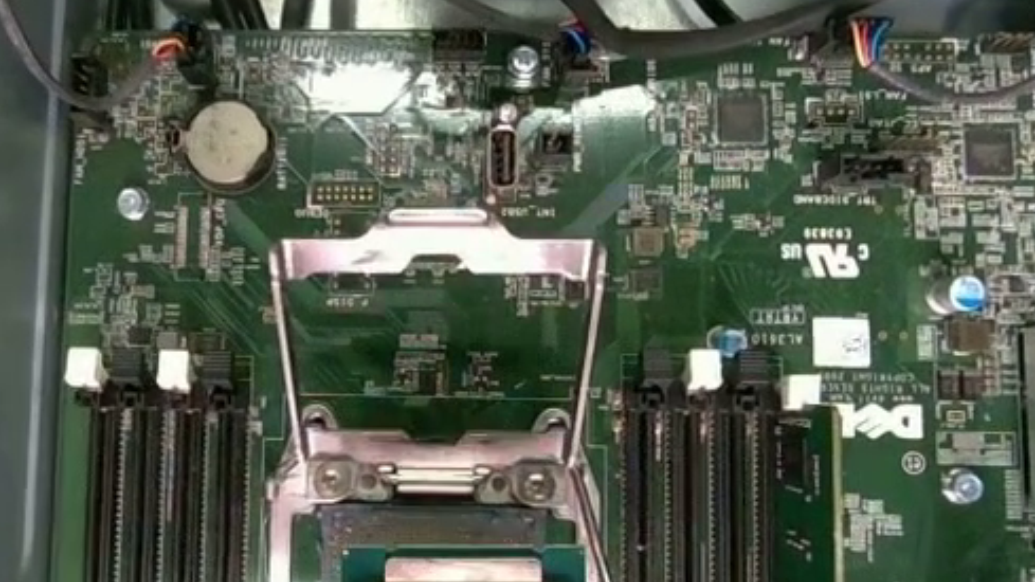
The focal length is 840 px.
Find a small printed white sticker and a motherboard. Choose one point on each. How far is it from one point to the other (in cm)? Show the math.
Small printed white sticker: pixel (841, 339), depth ≈ 19.4 cm
Motherboard: pixel (720, 329), depth ≈ 19.6 cm
Offset across the image ≈ 2.8 cm
Depth offset = 19.6 - 19.4 = 0.2 cm
Total distance = √(offset across the image² + depth offset²) = √(2.8² + 0.2²) = 2.8 cm
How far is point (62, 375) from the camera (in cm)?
20.1
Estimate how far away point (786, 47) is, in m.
0.20
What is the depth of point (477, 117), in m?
0.20
